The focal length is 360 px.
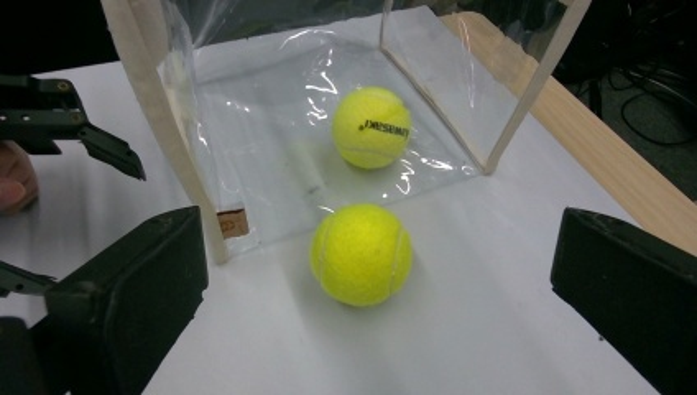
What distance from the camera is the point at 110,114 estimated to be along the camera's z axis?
1.098ft

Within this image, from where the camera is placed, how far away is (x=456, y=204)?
0.305m

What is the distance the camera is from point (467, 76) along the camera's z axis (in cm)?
40.4

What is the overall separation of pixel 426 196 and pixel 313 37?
24.7 cm

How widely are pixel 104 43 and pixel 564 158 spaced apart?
3.619 ft

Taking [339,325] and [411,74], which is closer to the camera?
[339,325]

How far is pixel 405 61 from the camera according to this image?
0.406 meters

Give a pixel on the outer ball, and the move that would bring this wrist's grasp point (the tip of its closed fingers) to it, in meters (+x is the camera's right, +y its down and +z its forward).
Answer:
(362, 254), offset (0.000, 0.026, 0.094)

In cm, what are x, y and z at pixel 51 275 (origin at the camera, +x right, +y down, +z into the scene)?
(-20.8, 5.5, 24.9)

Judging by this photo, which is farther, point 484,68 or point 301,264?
point 484,68

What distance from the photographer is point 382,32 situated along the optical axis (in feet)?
1.398

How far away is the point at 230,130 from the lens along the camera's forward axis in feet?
1.101

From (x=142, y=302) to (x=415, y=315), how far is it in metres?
0.217

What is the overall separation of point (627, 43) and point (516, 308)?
1693mm

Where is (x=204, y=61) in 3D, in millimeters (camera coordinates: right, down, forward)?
(-156, -147, 387)

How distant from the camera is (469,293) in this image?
26.2 cm

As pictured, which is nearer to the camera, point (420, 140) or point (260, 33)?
point (420, 140)

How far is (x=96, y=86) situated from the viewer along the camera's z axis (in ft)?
1.155
